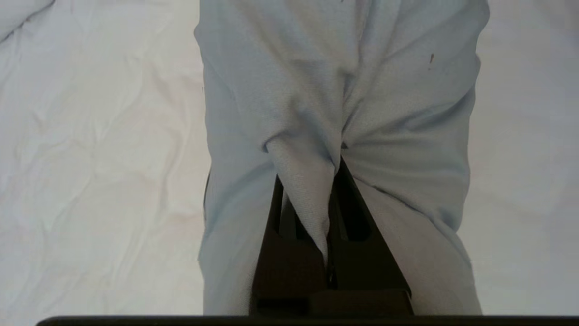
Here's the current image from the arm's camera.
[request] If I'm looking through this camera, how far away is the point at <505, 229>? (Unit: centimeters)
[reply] 36.2 cm.
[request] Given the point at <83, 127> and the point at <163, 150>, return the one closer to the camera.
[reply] The point at <163, 150>.
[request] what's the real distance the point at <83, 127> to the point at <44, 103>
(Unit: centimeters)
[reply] 17.8 cm.
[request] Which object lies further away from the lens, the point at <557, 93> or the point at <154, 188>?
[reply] The point at <154, 188>.
